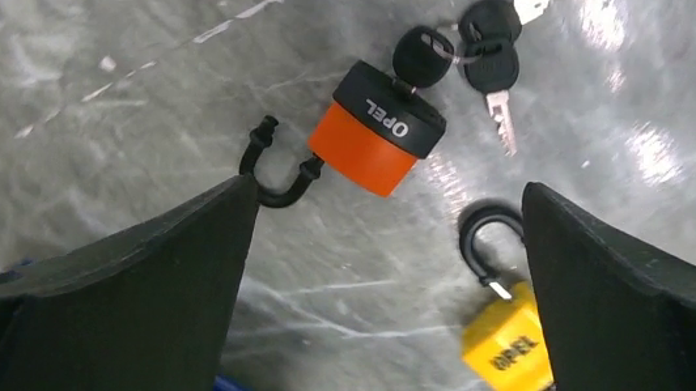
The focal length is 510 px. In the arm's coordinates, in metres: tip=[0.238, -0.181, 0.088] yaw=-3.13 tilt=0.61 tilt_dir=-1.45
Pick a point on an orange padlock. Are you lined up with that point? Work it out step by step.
Orange padlock: pixel (377, 136)
Where the gripper would land, going straight down: (408, 138)
Offset right in the picture ≈ -0.012 m
Offset up in the picture ≈ 0.000 m
Picture right, in the arm's axes = (cos(yaw), sin(yaw)) = (cos(-3.13), sin(-3.13)) = (-1.000, -0.012)
Picture up, in the arm's axes = (-sin(yaw), cos(yaw)) = (0.012, -1.000)
Move = offset right × picture right + offset up × picture up = -0.012 × (-1.000, -0.012) + 0.000 × (0.012, -1.000) = (0.012, 0.000) m
Target = tip + move = (0.238, -0.181) + (0.012, 0.000) = (0.250, -0.181) m
Length of the move = √(0.012² + 0.000²) = 0.012 m
Lined up (within 0.02 m)? 0.012 < 0.02, so yes
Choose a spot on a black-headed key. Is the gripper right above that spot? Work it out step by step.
Black-headed key: pixel (423, 58)
Where the gripper would land, going straight down: (408, 138)
Offset right in the picture ≈ 0.005 m
Offset up in the picture ≈ 0.031 m
Picture right, in the arm's axes = (cos(yaw), sin(yaw)) = (cos(-3.13), sin(-3.13)) = (-1.000, -0.012)
Picture up, in the arm's axes = (-sin(yaw), cos(yaw)) = (0.012, -1.000)
Move = offset right × picture right + offset up × picture up = 0.005 × (-1.000, -0.012) + 0.031 × (0.012, -1.000) = (-0.005, -0.031) m
Target = tip + move = (0.238, -0.181) + (-0.005, -0.031) = (0.233, -0.212) m
Length of the move = √((-0.005)² + (-0.031)²) = 0.031 m
Lined up (within 0.02 m)? 0.031 ≥ 0.02, so no
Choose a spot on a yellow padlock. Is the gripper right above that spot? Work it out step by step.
Yellow padlock: pixel (510, 352)
Where the gripper would land, going straight down: (408, 138)
Offset right in the picture ≈ 0.046 m
Offset up in the picture ≈ -0.098 m
Picture right, in the arm's axes = (cos(yaw), sin(yaw)) = (cos(-3.13), sin(-3.13)) = (-1.000, -0.012)
Picture up, in the arm's axes = (-sin(yaw), cos(yaw)) = (0.012, -1.000)
Move = offset right × picture right + offset up × picture up = 0.046 × (-1.000, -0.012) + (-0.098) × (0.012, -1.000) = (-0.047, 0.097) m
Target = tip + move = (0.238, -0.181) + (-0.047, 0.097) = (0.191, -0.084) m
Length of the move = √((-0.047)² + 0.097²) = 0.108 m
Lined up (within 0.02 m)? 0.108 ≥ 0.02, so no
